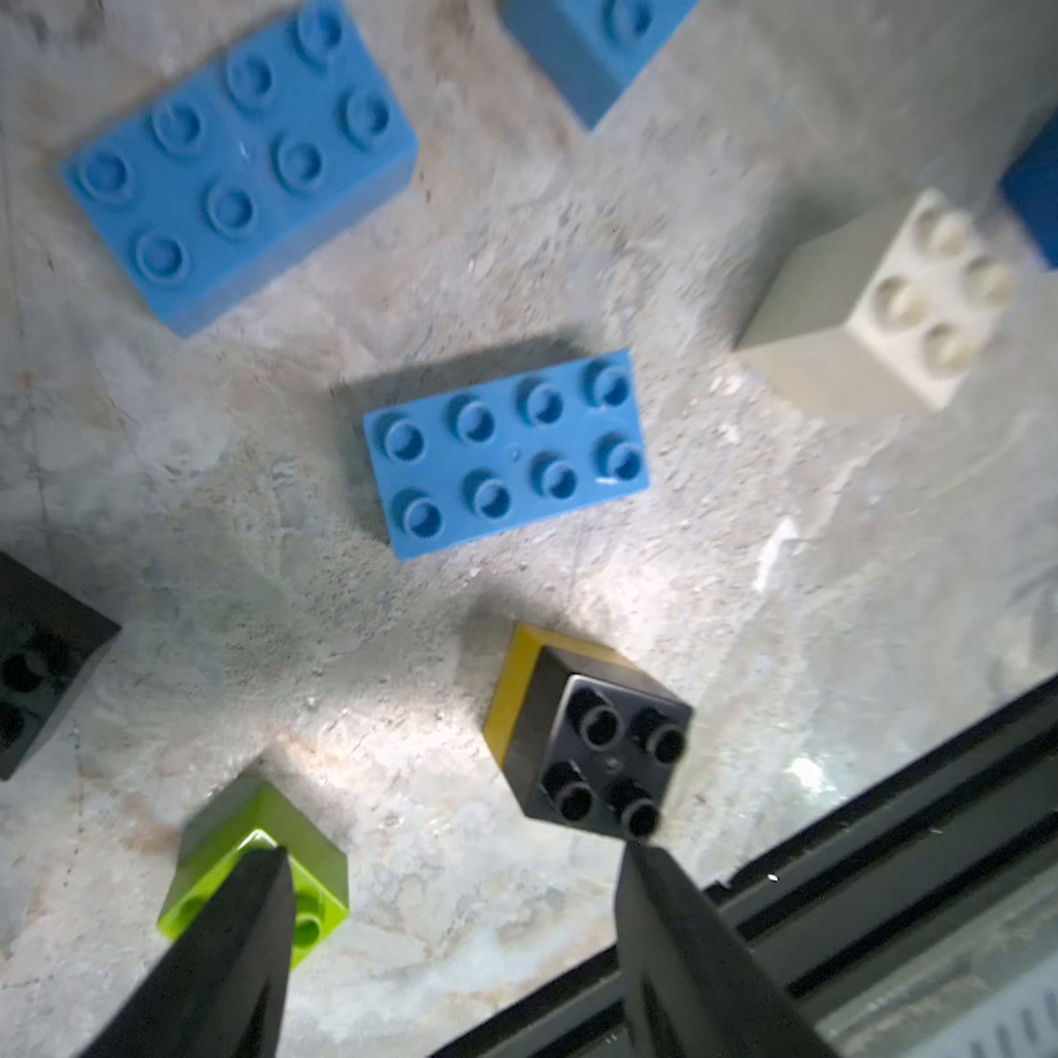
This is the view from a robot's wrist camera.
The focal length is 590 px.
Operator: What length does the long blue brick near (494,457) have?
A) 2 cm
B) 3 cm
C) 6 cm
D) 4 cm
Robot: C
